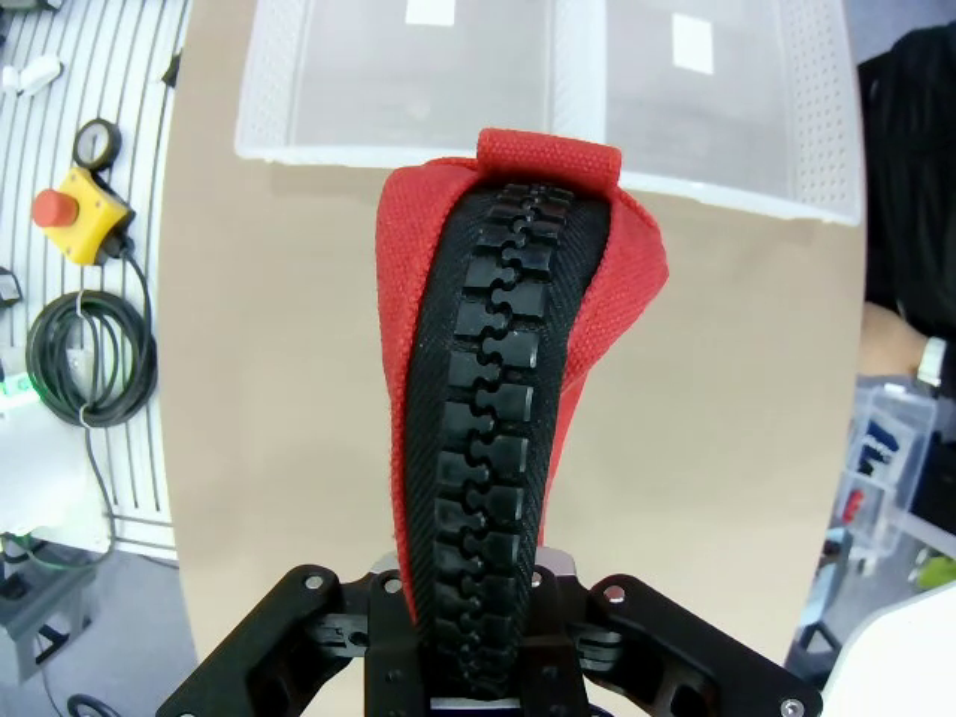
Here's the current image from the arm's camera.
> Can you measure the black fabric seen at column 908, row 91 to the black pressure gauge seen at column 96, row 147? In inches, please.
33.1 inches
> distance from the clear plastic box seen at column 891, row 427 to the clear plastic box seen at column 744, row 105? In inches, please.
60.7 inches
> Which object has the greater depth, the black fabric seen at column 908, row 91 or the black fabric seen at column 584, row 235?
the black fabric seen at column 908, row 91
